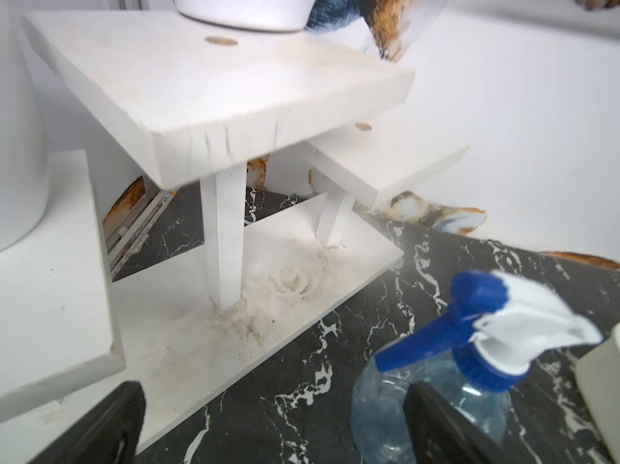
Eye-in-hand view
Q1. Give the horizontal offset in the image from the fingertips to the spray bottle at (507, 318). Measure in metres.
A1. That's 0.094 m right.

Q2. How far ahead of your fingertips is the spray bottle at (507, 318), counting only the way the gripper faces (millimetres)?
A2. The spray bottle at (507, 318) is 24 mm ahead.

